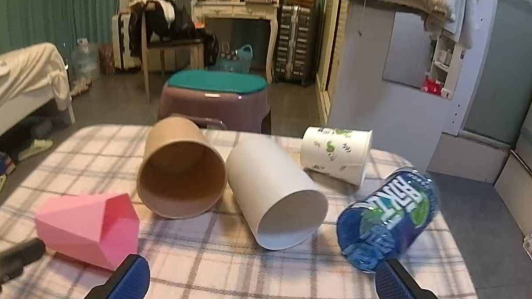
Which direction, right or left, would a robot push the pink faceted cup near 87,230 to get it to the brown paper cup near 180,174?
right

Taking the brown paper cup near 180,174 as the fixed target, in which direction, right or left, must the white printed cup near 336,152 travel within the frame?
left

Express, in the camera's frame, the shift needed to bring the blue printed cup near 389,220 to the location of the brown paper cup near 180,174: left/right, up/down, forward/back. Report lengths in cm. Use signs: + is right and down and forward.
(-20, -4, +13)

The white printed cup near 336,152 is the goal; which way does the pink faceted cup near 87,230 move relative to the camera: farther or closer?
farther

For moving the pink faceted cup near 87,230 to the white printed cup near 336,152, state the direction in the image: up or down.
up

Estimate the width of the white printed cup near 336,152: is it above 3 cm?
Yes.

